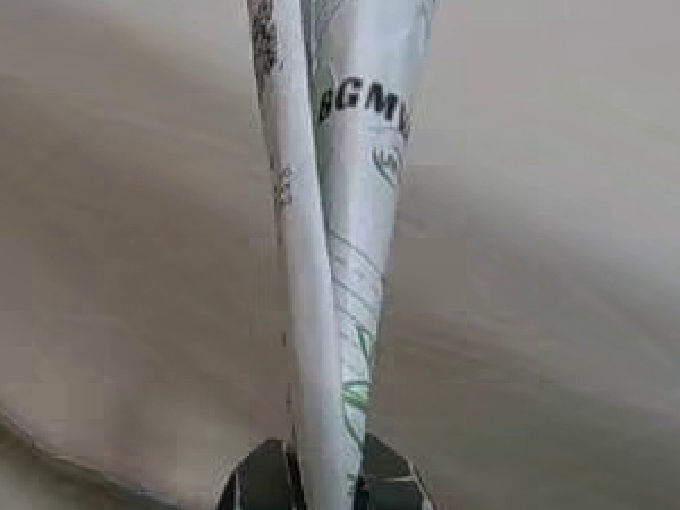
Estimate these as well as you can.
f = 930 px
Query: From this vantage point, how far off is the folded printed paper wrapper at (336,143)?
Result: Roughly 98 millimeters.
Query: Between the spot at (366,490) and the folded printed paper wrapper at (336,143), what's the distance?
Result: Roughly 36 millimeters.
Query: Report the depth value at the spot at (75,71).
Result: Roughly 259 millimeters.
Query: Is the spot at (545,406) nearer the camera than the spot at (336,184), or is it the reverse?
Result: The spot at (336,184).
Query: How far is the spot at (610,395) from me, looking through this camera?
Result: Roughly 221 millimeters.
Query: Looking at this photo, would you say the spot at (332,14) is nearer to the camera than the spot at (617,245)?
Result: Yep.
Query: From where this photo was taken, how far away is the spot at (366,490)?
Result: Roughly 82 millimeters.
